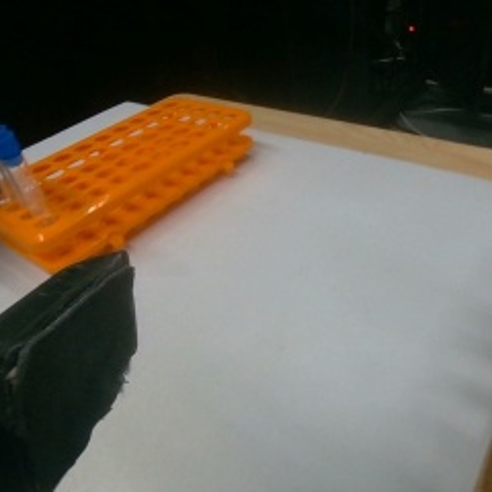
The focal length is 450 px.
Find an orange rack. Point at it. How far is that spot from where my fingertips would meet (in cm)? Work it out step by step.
Where the fingertips would meet: pixel (333, 271), depth ≈ 11.2 cm
Orange rack: pixel (126, 173), depth ≈ 37.8 cm
Ahead = object depth - fingertip depth = 37.8 - 11.2 = 26.6 cm
Right of the fingertips ≈ -15.5 cm
Down from the fingertips ≈ -6.8 cm
Total distance = sqrt(ahead^2 + right^2 + down^2) = sqrt(26.6^2 + (-15.5)^2 + (-6.8)^2) = 31.5 cm
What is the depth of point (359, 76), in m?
1.565
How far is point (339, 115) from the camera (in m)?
1.639
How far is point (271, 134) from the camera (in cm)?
51.9
